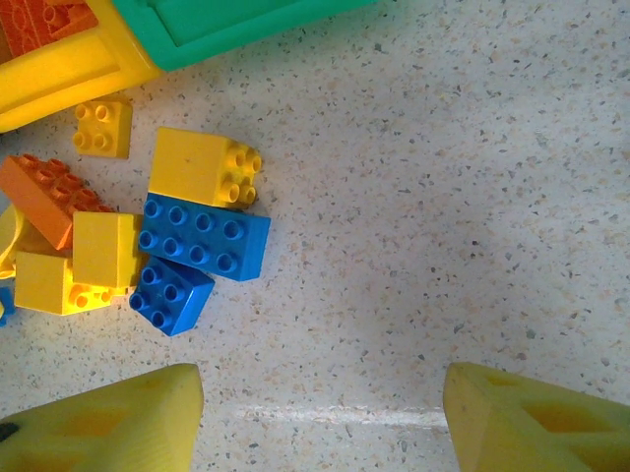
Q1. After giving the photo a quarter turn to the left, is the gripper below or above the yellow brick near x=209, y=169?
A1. above

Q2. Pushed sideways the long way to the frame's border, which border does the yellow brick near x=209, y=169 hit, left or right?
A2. right

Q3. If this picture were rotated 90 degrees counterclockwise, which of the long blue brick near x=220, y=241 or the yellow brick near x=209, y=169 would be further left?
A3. the yellow brick

